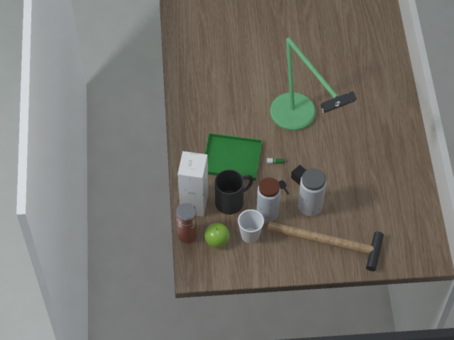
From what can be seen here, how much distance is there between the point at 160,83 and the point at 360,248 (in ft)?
5.527

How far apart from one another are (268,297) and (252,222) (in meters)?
0.975

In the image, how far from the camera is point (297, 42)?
3359 millimetres

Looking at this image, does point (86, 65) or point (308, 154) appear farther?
point (86, 65)

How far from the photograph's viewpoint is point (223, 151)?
313.9cm

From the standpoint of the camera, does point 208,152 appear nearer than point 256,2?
Yes

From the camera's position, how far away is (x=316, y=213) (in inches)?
118.74

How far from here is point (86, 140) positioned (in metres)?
4.260

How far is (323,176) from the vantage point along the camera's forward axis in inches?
115.04

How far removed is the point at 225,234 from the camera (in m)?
2.937

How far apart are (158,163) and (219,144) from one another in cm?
108.2

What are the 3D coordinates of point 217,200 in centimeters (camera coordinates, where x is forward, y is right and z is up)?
(299.8, -2.6, -8.2)

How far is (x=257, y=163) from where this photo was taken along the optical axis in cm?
311.7

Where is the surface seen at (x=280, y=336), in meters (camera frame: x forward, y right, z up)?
(3.822, 0.186, -0.581)

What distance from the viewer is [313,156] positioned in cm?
313.6

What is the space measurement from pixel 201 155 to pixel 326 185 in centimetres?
40.4

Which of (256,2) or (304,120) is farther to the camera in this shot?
(256,2)
